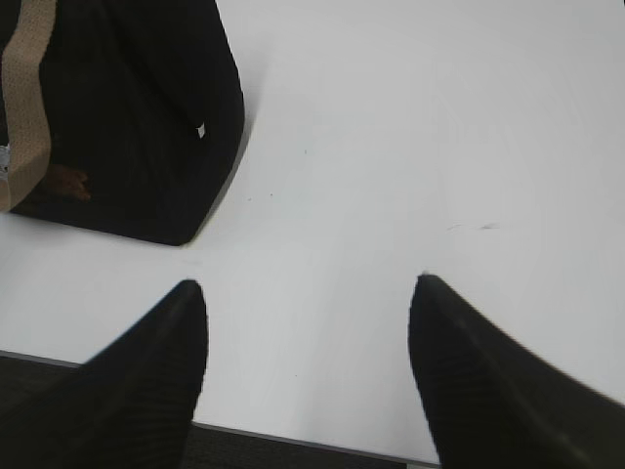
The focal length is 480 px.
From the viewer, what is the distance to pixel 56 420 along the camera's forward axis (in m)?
0.065

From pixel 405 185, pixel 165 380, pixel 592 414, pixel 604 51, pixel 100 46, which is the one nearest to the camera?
pixel 592 414

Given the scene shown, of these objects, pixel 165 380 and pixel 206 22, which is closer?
pixel 165 380

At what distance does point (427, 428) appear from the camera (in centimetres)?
32.8

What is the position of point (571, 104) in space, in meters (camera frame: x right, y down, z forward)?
(0.262, -0.115, 0.493)

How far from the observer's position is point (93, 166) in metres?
0.350

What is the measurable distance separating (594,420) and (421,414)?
292 millimetres

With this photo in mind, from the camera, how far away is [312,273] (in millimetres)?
390

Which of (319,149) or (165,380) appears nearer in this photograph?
(165,380)

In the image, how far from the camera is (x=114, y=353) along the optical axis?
84mm

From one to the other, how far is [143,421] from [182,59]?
287 mm

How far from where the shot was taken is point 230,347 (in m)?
0.357

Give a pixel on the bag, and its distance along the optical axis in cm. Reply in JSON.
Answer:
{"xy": [137, 107], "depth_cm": 31.7}

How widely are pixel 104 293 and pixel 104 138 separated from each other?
0.415 ft

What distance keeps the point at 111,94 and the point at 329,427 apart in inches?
10.36

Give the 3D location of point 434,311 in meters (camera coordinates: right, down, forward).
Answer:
(0.025, 0.020, 0.101)

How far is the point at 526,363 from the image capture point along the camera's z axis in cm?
8.1

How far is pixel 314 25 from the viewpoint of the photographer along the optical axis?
1.836 ft
